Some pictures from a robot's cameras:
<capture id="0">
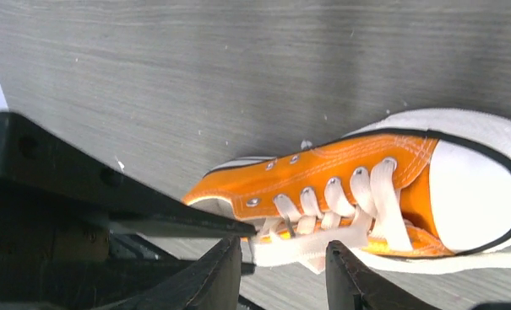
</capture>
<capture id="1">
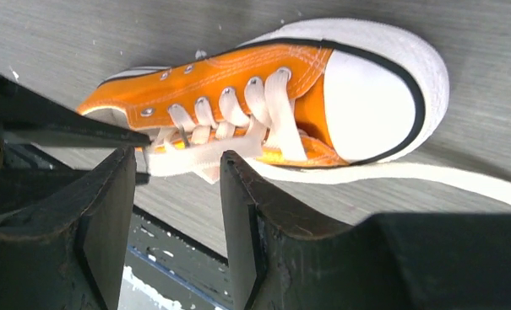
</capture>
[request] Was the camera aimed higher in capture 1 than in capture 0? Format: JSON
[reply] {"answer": "no"}
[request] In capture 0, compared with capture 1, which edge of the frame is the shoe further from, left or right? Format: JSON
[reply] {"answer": "left"}
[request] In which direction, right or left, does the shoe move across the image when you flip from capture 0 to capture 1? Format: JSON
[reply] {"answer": "left"}
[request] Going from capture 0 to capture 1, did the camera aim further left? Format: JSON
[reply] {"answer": "no"}
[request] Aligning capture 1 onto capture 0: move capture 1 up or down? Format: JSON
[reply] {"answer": "down"}
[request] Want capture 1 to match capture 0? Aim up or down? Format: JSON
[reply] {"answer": "up"}
